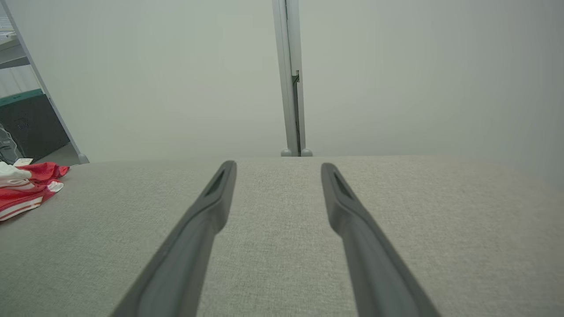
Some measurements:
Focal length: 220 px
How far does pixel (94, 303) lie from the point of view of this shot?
20.5 cm
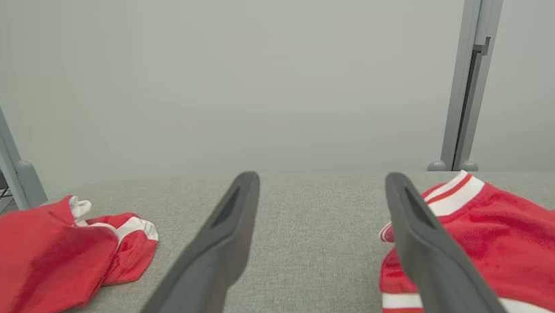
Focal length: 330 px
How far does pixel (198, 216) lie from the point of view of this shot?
36.0 cm
